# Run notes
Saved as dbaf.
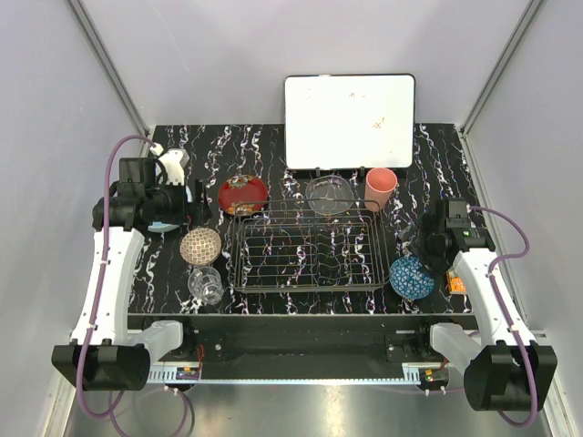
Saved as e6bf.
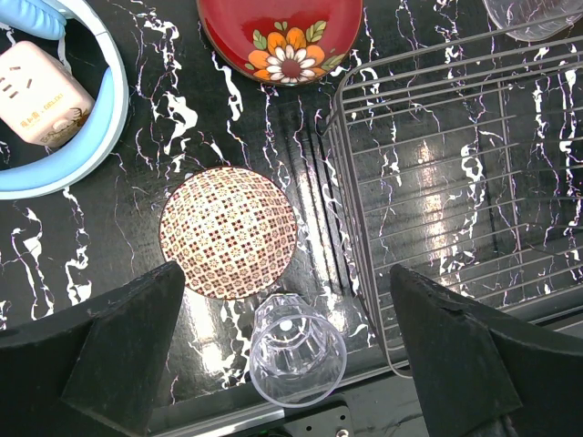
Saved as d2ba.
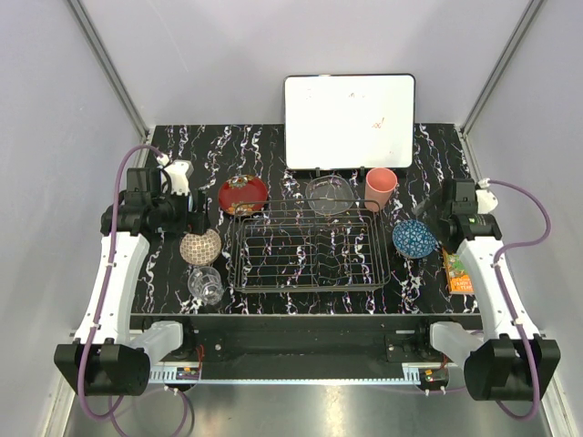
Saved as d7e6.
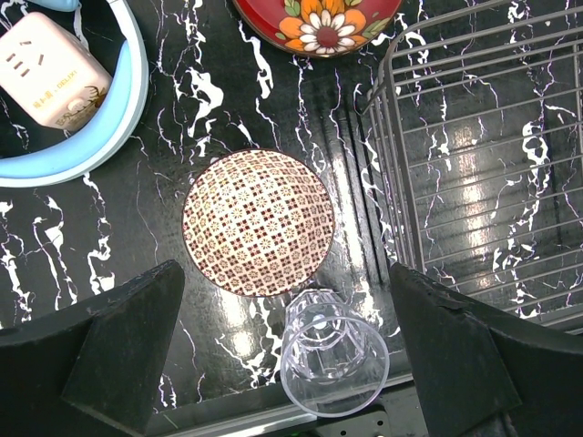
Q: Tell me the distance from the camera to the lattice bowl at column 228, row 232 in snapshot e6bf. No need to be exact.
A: 279 mm
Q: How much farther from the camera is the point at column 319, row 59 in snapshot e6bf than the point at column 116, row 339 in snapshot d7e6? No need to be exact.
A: 257 mm
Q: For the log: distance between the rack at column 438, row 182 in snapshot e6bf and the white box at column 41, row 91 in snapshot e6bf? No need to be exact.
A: 381 mm
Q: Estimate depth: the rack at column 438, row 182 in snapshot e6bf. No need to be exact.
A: 397 mm
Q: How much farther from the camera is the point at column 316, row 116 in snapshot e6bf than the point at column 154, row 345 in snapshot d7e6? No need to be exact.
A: 248 mm
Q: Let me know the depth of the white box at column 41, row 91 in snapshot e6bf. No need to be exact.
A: 269 mm
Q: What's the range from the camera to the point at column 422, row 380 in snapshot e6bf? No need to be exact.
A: 112 mm
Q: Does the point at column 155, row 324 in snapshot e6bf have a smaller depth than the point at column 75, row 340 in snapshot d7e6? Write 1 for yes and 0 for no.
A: 0
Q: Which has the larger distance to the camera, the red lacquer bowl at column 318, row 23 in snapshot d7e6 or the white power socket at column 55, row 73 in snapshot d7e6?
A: the red lacquer bowl
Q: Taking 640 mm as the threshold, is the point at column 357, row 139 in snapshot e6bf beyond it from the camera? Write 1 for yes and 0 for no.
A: 0
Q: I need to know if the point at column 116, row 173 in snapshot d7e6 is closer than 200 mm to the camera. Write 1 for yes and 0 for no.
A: 0
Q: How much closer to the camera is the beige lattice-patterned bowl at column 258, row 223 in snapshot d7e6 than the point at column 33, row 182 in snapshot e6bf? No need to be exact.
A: 39 mm
